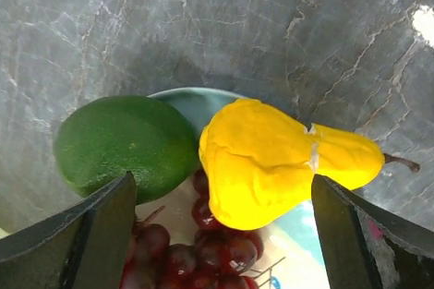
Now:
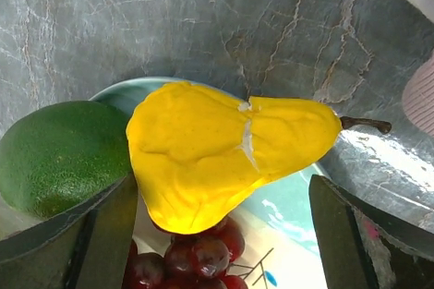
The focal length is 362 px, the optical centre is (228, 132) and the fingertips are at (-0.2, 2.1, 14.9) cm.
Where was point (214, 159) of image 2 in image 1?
[288, 169]
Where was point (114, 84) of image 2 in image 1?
[176, 88]
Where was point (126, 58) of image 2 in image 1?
[189, 67]
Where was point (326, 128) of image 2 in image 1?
[378, 160]
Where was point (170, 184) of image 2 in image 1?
[249, 183]
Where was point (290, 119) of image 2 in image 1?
[349, 148]
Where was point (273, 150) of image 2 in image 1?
[335, 170]
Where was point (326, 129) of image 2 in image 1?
[378, 161]
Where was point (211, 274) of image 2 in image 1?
[240, 270]
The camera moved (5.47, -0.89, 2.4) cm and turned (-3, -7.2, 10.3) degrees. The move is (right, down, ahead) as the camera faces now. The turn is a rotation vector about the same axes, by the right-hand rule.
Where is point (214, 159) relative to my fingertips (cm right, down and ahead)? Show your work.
Same point in image 1: (288, 169)
Lens distortion: small
Corrected for the turn = (288, 169) rotated by (3, 7.2, -10.3) degrees = (340, 135)
Disparity in x = 340 - 214 = 126 px
Pixels from centre = 340 - 228 = 112 px
Depth = (focal length * move right - pixels from centre * move ahead) / disparity = (362 * 5.47 - 112 * 2.4) / 126 = (1980.14 - 268.8) / 126 = 1711.34 / 126 = 13.6 cm
Right of the camera = (x - centre x) * depth / focal length = (214 - 228) * 13.6 / 362 = -0.5 cm
Down from the camera = (y - centre y) * depth / focal length = (159 - 132) * 13.6 / 362 = 1.0 cm
Offset = (right, down, depth) - fingertips = (-0.5, 1.0, 13.6) - (-0.2, 2.1, 14.9) = (-0.3, -1.1, -1.3) cm
Between the fingers? maybe
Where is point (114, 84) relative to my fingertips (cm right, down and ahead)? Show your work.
Same point in image 1: (176, 88)
Lens distortion: small
Corrected for the turn = (176, 88) rotated by (3, 7.2, -10.3) degrees = (213, 75)
Disparity in x = 213 - 114 = 99 px
Pixels from centre = 213 - 228 = -15 px
Depth = (focal length * move right - pixels from centre * move ahead) / disparity = (362 * 5.47 - (-15) * 2.4) / 99 = (1980.14 - (-36)) / 99 = 2016.14 / 99 = 20.4 cm
Right of the camera = (x - centre x) * depth / focal length = (114 - 228) * 20.4 / 362 = -6.4 cm
Down from the camera = (y - centre y) * depth / focal length = (84 - 132) * 20.4 / 362 = -2.7 cm
Offset = (right, down, depth) - fingertips = (-6.4, -2.7, 20.4) - (-0.2, 2.1, 14.9) = (-6.2, -4.8, 5.5) cm
Between the fingers? no
